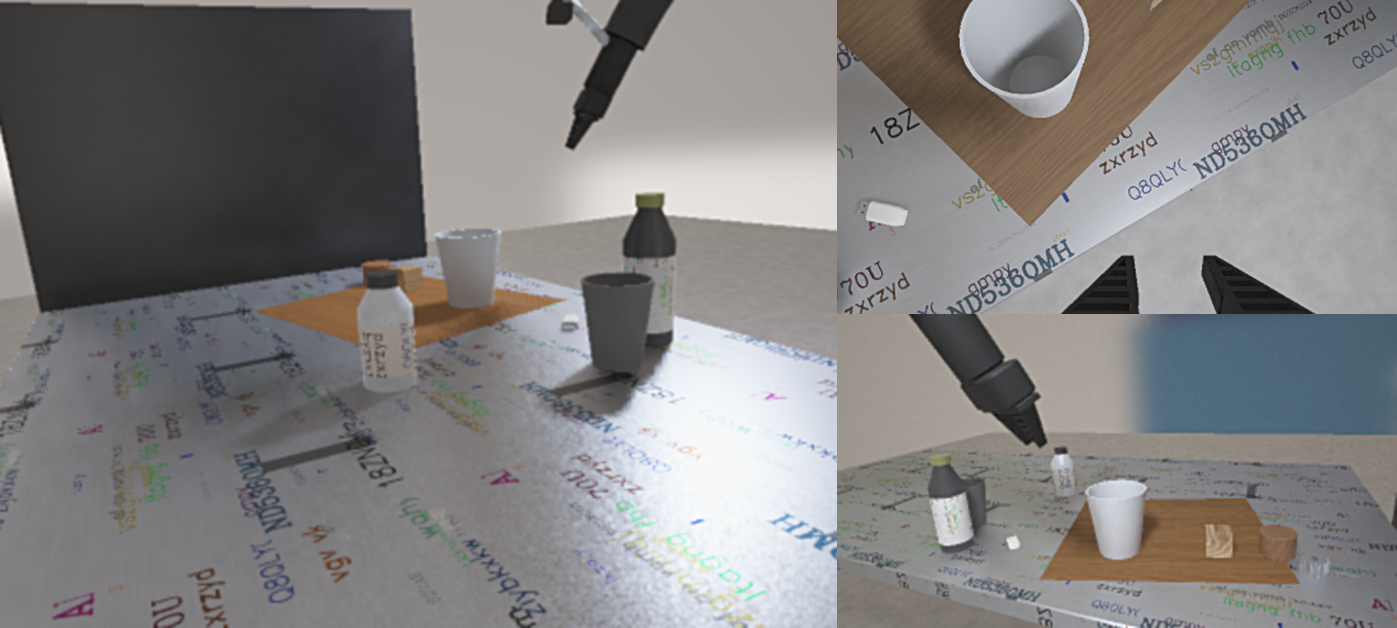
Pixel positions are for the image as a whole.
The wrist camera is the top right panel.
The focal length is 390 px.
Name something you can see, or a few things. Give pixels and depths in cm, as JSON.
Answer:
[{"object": "cup", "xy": [1026, 43], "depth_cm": 35.7}, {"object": "plug", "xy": [883, 213], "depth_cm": 33.6}]

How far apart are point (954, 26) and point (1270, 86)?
316 mm

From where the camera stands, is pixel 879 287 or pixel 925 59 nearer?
pixel 879 287

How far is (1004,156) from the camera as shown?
36.3 cm

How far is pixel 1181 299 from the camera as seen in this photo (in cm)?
96.5

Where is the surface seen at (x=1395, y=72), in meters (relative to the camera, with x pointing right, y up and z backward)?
(0.756, 0.226, -1.117)

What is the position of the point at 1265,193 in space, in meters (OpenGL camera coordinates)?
(0.386, -0.096, -1.030)

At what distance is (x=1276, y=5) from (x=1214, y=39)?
0.242 ft

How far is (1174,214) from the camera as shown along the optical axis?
100.0 cm

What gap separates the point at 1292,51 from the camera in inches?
15.95

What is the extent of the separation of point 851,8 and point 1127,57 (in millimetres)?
272

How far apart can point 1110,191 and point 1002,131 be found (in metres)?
0.117

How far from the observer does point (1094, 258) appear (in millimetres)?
964

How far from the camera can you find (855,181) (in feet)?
1.141

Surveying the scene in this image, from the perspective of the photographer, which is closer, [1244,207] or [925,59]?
[925,59]

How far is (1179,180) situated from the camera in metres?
0.373

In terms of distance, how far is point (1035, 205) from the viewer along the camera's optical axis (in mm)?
358
